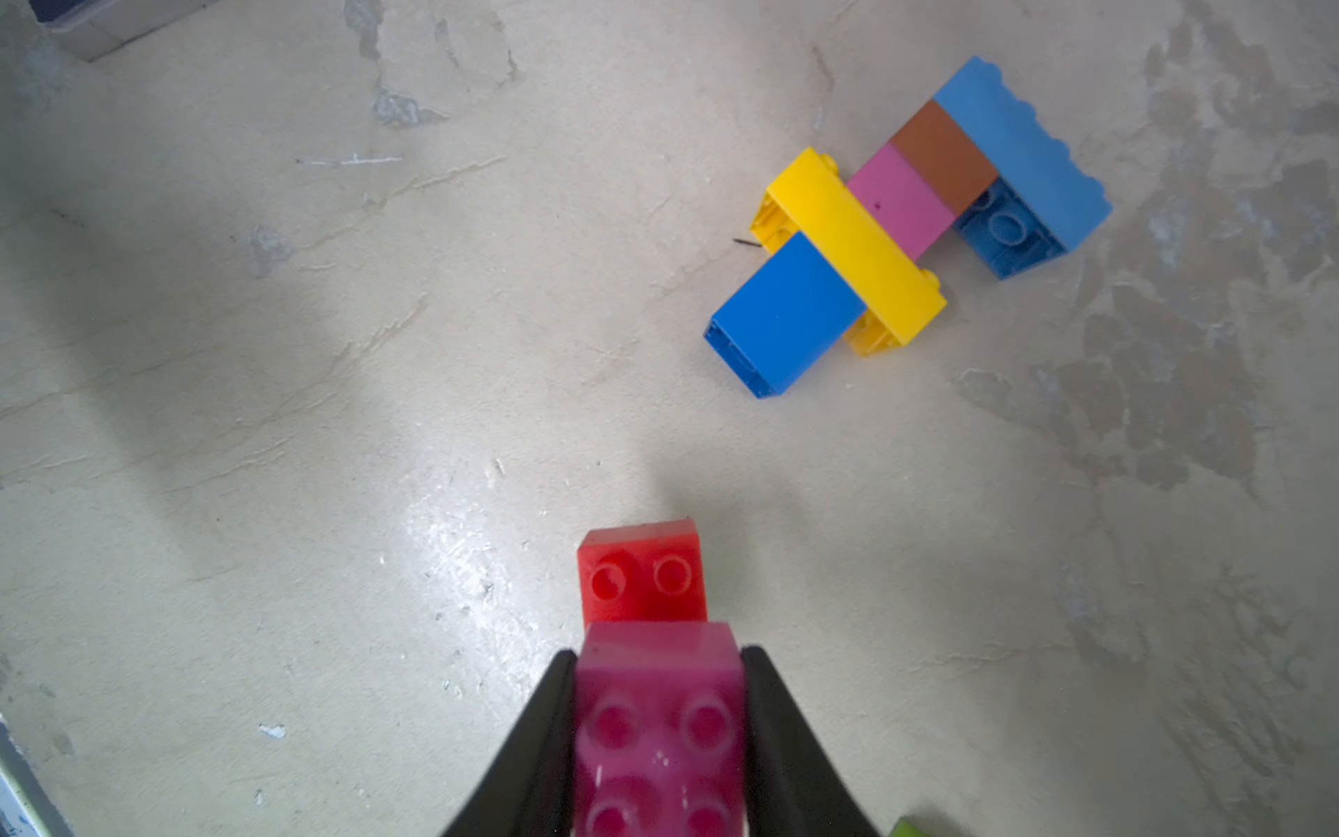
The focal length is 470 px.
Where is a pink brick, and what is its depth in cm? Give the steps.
Location: (657, 672)
Edge pixels: (577, 728), (744, 730)
Apparent span = √((744 - 577)² + (730 - 728)²) = 167 px
Physical span ≈ 2.7 cm
Depth = focal length · physical span / apparent span = 470 · 2.7 / 167 = 7.6 cm
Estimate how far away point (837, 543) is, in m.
0.178
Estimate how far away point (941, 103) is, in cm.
14.9
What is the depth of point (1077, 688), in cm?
17.8
